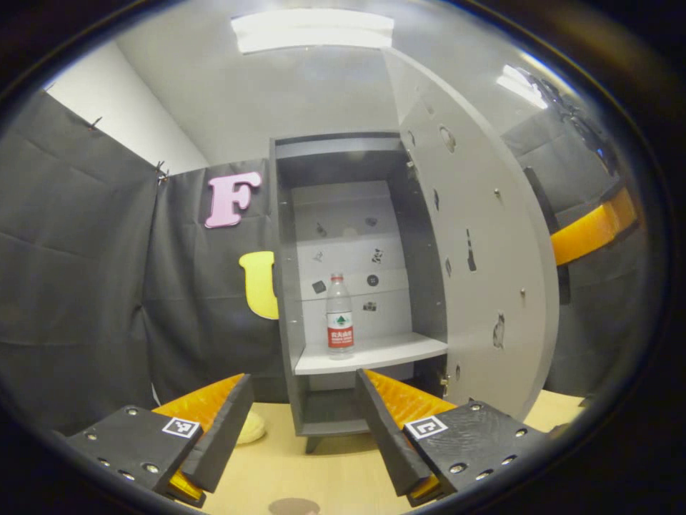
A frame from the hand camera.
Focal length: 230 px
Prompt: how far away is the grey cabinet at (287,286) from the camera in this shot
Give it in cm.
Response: It's roughly 50.0 centimetres from the lens.

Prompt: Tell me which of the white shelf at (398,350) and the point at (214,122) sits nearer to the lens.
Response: That's the white shelf at (398,350).

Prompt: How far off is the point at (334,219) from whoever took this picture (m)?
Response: It's roughly 0.829 metres from the lens.

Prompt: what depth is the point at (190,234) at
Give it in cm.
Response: 93.7 centimetres, roughly.

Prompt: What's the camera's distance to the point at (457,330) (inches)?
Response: Depth: 17.1 inches.

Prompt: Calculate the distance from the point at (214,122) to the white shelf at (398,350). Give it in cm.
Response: Straight line: 296.1 centimetres.

